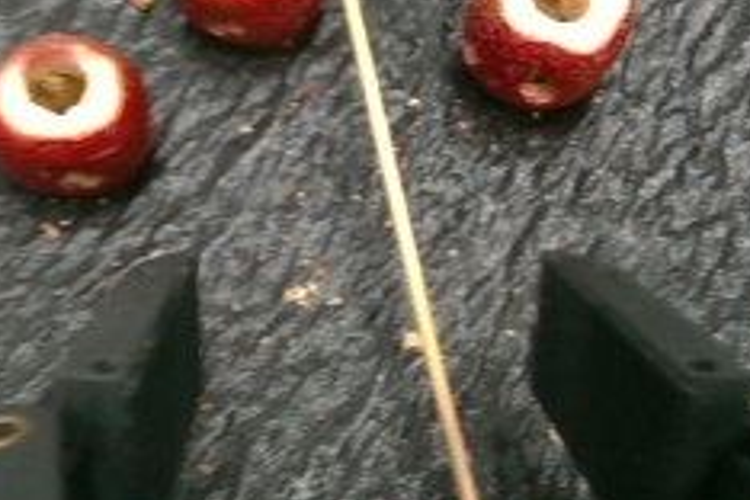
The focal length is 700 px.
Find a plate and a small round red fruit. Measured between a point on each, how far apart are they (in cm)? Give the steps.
Plate: at (732, 177), depth ≈ 13.2 cm
Small round red fruit: at (65, 123), depth ≈ 11.6 cm
Offset across the image ≈ 12.2 cm
Depth offset = 13.2 - 11.6 = 1.6 cm
Total distance = sqrt(offset across the image^2 + depth offset^2) = sqrt(12.2^2 + 1.6^2) = 12.3 cm
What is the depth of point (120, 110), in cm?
11.8
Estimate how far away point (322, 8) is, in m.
0.15
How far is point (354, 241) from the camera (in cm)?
13.1
